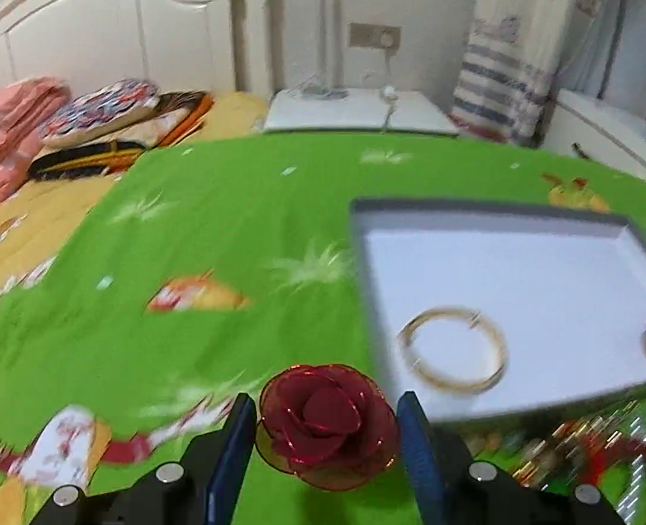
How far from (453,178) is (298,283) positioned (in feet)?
0.72

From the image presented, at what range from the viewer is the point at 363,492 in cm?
14.0

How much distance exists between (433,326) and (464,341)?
2.1 centimetres

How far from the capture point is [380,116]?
0.96 meters

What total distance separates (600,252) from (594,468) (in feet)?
0.74

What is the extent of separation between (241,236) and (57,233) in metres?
0.57

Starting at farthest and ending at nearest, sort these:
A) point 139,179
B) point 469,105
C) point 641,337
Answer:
point 469,105 → point 139,179 → point 641,337

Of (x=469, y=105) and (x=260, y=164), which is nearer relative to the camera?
(x=260, y=164)

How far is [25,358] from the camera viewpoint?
0.19 m

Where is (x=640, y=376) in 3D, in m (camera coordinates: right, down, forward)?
(0.221, 0.069, 0.174)

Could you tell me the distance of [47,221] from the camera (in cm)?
64.5

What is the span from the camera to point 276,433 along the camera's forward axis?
0.10 m

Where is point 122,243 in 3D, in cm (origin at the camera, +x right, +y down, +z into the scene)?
(-17.0, -2.1, 27.9)

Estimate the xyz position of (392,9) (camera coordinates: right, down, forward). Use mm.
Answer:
(230, -879, 1028)

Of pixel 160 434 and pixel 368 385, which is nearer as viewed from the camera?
pixel 368 385

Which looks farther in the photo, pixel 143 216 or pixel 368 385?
pixel 143 216

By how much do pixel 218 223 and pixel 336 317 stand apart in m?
0.14

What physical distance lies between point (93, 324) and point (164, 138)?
0.79 metres

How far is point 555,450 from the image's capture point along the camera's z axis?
0.14 meters

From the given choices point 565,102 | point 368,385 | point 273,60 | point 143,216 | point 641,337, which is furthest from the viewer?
point 273,60

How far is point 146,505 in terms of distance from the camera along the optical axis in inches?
2.20

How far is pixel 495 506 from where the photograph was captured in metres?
0.06

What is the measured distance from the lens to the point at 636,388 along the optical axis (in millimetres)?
145
